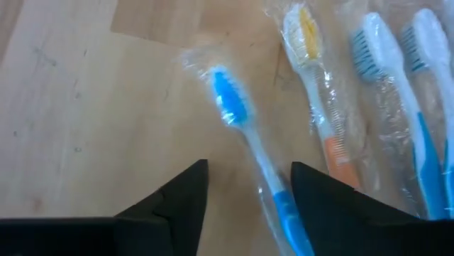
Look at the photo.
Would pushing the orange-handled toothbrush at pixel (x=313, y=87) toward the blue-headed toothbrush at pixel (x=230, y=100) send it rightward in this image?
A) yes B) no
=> B
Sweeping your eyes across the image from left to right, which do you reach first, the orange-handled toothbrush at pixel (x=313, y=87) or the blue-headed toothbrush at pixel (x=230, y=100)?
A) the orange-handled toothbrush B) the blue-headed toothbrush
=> B
